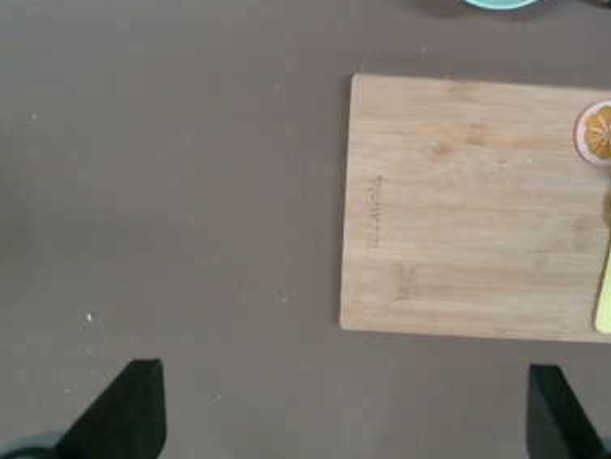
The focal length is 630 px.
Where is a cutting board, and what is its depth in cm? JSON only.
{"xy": [477, 231], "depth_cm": 56.3}
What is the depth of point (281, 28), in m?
0.533
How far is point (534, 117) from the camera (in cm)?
53.9
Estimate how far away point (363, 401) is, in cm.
61.8
